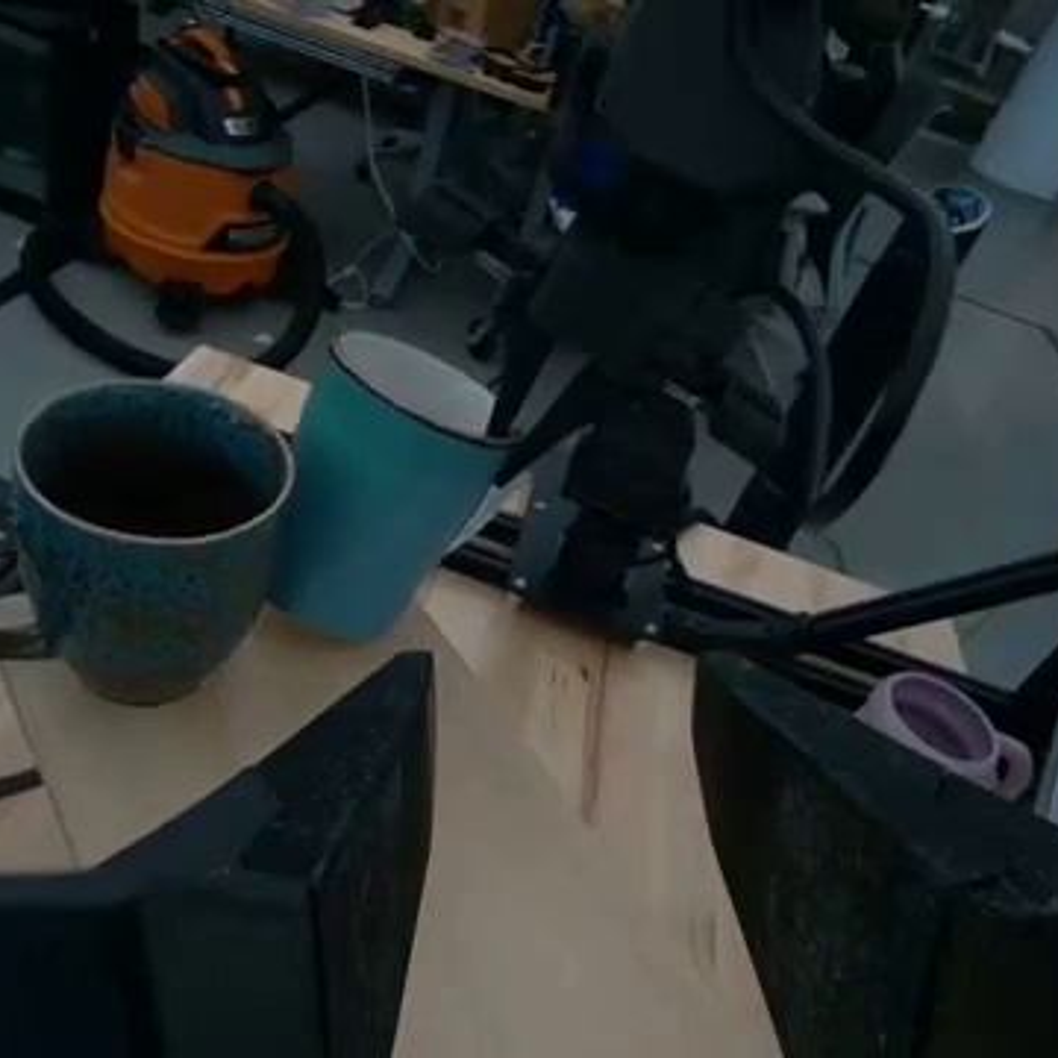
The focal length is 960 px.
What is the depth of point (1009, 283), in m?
4.904
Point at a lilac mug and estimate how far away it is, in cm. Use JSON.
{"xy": [915, 709], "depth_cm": 63.9}
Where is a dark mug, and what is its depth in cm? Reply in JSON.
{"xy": [151, 468], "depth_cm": 39.8}
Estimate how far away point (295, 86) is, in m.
3.720
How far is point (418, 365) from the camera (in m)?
0.437
